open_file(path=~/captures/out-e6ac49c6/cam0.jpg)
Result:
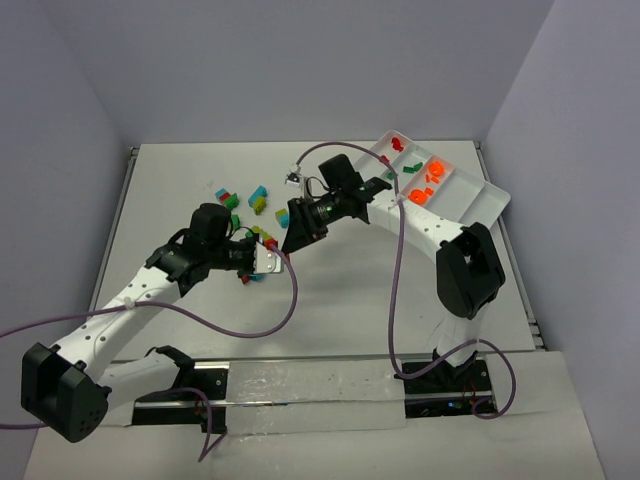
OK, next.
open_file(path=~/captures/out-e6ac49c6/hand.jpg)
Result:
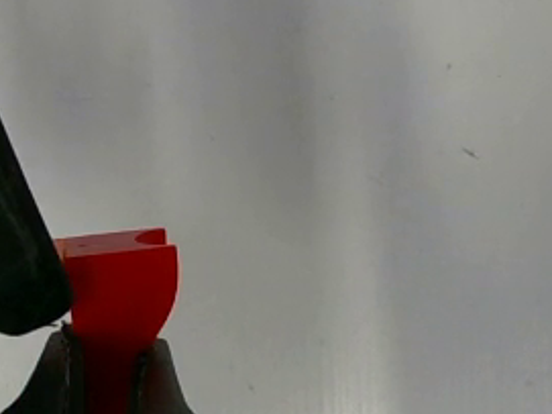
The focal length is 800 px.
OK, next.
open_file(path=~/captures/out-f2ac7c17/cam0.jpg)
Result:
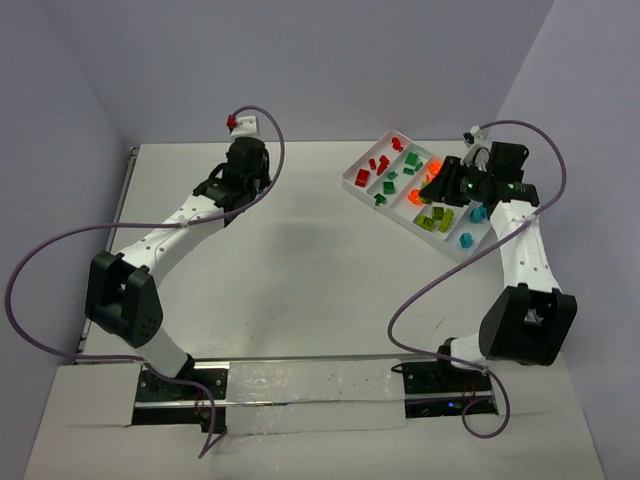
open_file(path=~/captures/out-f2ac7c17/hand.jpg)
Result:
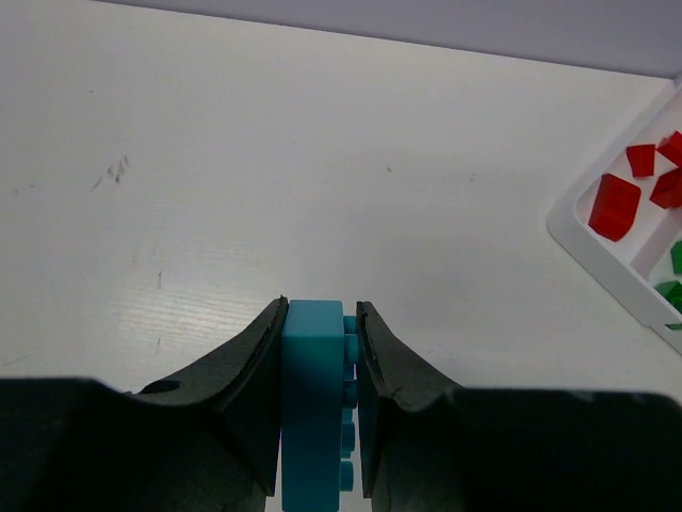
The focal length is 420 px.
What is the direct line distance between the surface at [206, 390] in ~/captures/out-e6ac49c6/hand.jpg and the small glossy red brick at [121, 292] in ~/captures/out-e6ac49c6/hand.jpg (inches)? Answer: about 7.7 inches
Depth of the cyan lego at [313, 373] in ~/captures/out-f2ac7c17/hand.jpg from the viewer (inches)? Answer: about 4.7 inches
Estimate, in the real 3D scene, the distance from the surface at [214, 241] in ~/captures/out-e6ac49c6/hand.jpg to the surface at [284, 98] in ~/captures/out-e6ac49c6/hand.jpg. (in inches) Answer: about 2.5 inches
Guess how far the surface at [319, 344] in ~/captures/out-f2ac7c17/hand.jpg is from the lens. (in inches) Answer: about 4.7 inches
